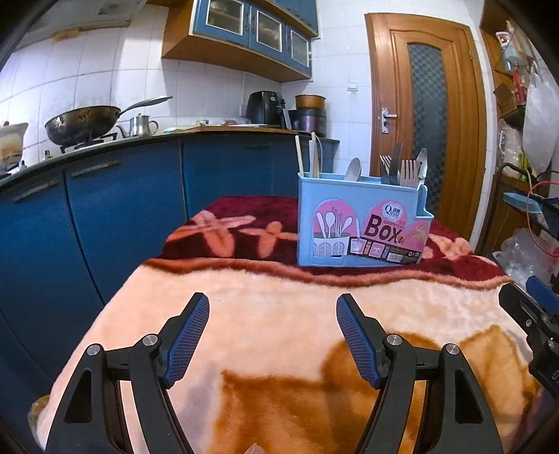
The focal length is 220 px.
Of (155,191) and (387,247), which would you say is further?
(155,191)

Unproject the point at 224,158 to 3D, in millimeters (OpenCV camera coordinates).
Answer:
(-186, -301, 752)

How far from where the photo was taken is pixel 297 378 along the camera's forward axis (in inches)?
4.99

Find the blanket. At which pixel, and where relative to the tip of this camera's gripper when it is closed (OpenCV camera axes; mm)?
(279, 314), offset (5, 32, 53)

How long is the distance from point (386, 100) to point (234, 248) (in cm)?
144.2

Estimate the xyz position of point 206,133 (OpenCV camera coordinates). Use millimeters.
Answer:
(-233, -359, 646)

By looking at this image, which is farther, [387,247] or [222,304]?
[387,247]

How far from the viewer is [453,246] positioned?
12.10 inches

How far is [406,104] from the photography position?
1007 millimetres

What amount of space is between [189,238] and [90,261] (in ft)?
1.354

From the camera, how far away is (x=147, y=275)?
0.230 meters

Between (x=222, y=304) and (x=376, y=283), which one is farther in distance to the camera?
(x=376, y=283)

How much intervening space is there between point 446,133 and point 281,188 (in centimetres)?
117.2

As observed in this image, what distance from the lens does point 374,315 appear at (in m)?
0.176

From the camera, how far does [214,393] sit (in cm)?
11.3

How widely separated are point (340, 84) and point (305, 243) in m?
1.616

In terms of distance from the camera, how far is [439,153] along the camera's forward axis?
3.368 feet

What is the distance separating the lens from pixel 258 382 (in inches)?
4.86
